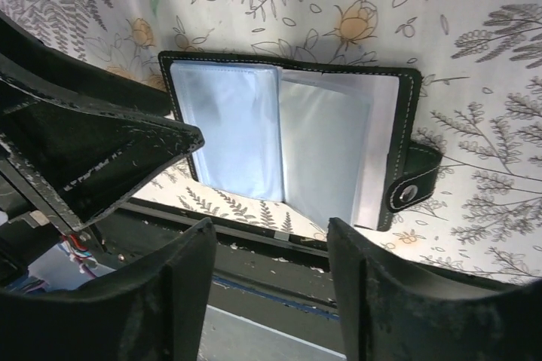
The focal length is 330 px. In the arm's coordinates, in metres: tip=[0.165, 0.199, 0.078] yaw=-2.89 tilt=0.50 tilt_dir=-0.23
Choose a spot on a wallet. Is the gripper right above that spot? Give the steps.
Wallet: pixel (304, 123)
Where the gripper would land: (315, 159)
Gap right in the picture ≈ -0.009 m
Gap up in the picture ≈ 0.021 m
Picture right, in the arm's axes = (cos(yaw), sin(yaw)) = (cos(-2.89), sin(-2.89)) = (-0.969, -0.249)
Picture up, in the arm's axes = (-sin(yaw), cos(yaw)) = (0.249, -0.969)
Move = gap right × picture right + gap up × picture up = -0.009 × (-0.969, -0.249) + 0.021 × (0.249, -0.969) = (0.014, -0.018) m
Goal = tip + move = (0.165, 0.199) + (0.014, -0.018) = (0.179, 0.181) m
Length of the move = √(0.014² + (-0.018)²) = 0.023 m
Lined up (within 0.02 m)? 0.023 ≥ 0.02, so no
